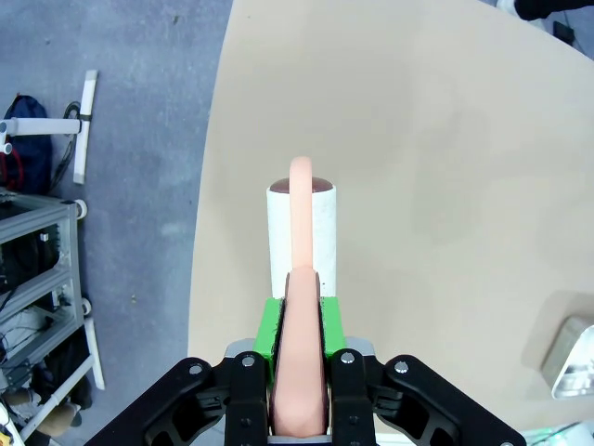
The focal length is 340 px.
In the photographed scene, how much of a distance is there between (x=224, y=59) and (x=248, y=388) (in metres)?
0.339

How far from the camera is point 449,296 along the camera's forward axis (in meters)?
0.375

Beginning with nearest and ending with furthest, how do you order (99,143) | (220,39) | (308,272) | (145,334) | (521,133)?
(308,272) < (521,133) < (220,39) < (99,143) < (145,334)

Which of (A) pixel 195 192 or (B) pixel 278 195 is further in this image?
(A) pixel 195 192

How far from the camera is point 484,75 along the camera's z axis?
1.033 feet

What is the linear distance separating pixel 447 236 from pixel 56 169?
65.83 inches

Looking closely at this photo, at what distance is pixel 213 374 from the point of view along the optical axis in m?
0.102

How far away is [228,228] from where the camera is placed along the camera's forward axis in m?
0.373

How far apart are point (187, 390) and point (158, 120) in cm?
137.4

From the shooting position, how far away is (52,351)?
1264 mm

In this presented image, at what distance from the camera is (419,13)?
30.5cm

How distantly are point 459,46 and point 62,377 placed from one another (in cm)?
187.9

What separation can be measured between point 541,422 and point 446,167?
0.507m

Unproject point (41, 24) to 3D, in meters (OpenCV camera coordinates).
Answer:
(-1.357, -1.080, 1.169)

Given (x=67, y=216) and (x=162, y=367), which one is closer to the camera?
(x=67, y=216)

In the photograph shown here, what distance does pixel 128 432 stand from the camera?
7.3cm

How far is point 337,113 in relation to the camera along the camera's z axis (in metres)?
0.339

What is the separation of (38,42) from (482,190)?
2013 millimetres

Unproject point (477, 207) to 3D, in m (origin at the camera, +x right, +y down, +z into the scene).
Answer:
(0.208, -0.023, 0.350)

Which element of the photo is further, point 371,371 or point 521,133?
point 521,133

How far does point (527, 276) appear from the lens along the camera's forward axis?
36.3 centimetres

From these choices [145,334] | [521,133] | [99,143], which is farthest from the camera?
[145,334]

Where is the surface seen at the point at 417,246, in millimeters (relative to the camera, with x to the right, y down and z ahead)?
(136, 21, 365)
